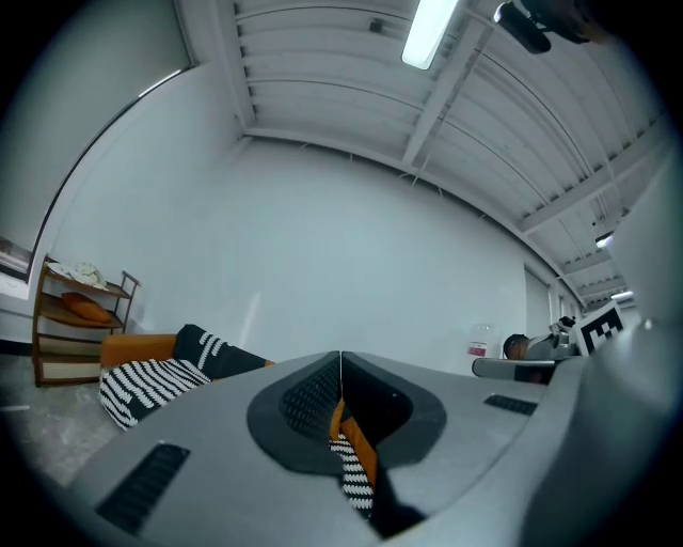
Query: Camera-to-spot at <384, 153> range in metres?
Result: 1.46 m.
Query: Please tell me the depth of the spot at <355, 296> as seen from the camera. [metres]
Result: 1.23 m.
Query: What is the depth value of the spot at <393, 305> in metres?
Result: 1.24 m.
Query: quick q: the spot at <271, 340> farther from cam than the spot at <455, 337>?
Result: No.
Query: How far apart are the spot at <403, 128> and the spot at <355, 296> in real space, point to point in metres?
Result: 1.73 m.
